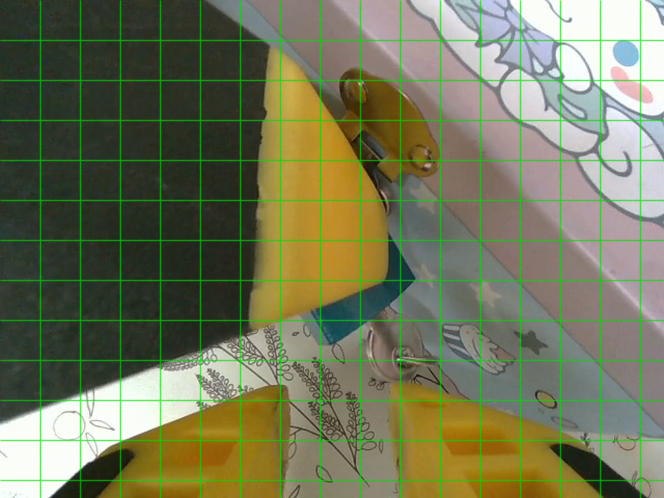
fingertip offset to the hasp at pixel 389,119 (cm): right by 0.8; up by 6.3; back by 0.2
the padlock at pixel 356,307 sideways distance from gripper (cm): right by 0.3
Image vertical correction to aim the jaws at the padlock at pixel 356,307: up
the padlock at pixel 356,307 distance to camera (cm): 7.4
